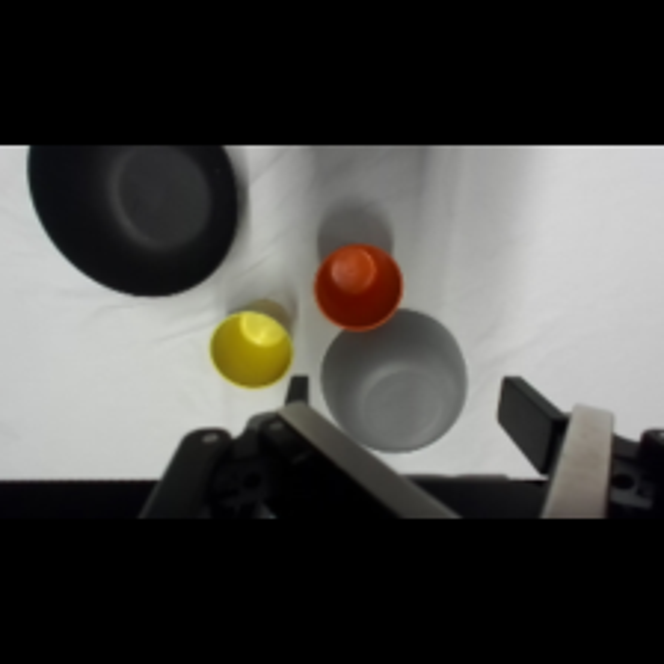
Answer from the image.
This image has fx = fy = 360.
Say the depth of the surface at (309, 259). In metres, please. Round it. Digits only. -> 0.39
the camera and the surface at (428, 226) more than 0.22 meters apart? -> yes
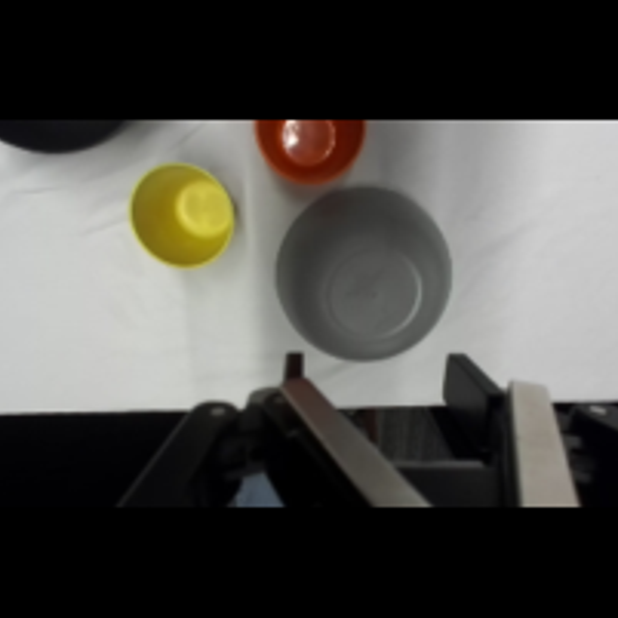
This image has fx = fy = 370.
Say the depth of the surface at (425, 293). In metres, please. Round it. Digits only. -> 0.33
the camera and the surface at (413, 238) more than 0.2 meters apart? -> yes
